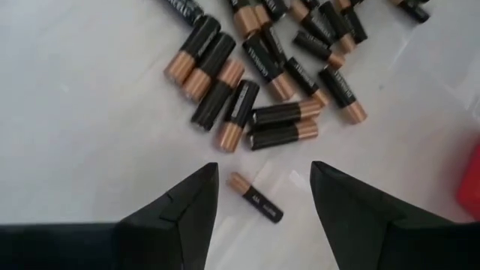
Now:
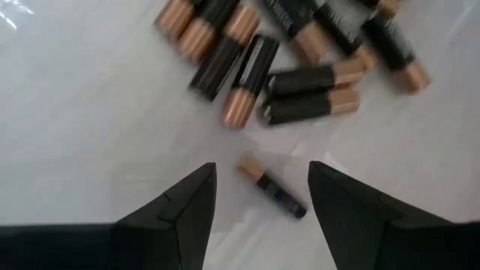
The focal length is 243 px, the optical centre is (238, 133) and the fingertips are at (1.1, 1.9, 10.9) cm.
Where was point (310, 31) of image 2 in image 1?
[281, 78]
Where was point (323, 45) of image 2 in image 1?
[291, 88]
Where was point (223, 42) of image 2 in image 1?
[218, 86]
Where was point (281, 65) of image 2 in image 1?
[260, 102]
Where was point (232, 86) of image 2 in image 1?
[224, 119]
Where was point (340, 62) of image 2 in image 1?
[304, 101]
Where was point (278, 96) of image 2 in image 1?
[259, 126]
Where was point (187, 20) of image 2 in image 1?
[190, 70]
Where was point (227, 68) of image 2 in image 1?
[221, 106]
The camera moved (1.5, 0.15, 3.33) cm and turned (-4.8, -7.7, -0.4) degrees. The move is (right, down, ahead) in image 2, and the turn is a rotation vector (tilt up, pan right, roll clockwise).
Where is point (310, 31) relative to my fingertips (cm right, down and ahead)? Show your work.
Match in image 1: (281, 78)
Lens distortion: small
Corrected for the turn = (281, 78) rotated by (4.8, 7.7, 0.4) degrees = (318, 54)
Parallax in y = 54 - 31 = 23 px
Pixels from centre = 54 - 133 = -79 px
Depth = (focal length * move down - pixels from centre * move ahead) / parallax = (243 * 0.15 - (-79) * 3.33) / 23 = (36.45 - (-263.07)) / 23 = 299.52 / 23 = 13.0 cm
Right of the camera = (x - centre x) * depth / focal length = (310 - 238) * 13.0 / 243 = 3.9 cm
Down from the camera = (y - centre y) * depth / focal length = (31 - 133) * 13.0 / 243 = -5.5 cm
From the fingertips = (right, down, depth) - fingertips = (3.9, -5.5, 13.0) - (1.1, 1.9, 10.9) = (2.8, -7.4, 2.1) cm
Between the fingers? no
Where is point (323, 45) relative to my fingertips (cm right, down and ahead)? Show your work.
Match in image 1: (291, 88)
Lens distortion: small
Corrected for the turn = (291, 88) rotated by (4.8, 7.7, 0.4) degrees = (328, 65)
Parallax in y = 65 - 45 = 20 px
Pixels from centre = 65 - 133 = -68 px
Depth = (focal length * move down - pixels from centre * move ahead) / parallax = (243 * 0.15 - (-68) * 3.33) / 20 = (36.45 - (-226.44)) / 20 = 262.89 / 20 = 13.1 cm
Right of the camera = (x - centre x) * depth / focal length = (323 - 238) * 13.1 / 243 = 4.6 cm
Down from the camera = (y - centre y) * depth / focal length = (45 - 133) * 13.1 / 243 = -4.7 cm
From the fingertips = (right, down, depth) - fingertips = (4.6, -4.7, 13.1) - (1.1, 1.9, 10.9) = (3.5, -6.6, 2.2) cm
Between the fingers? no
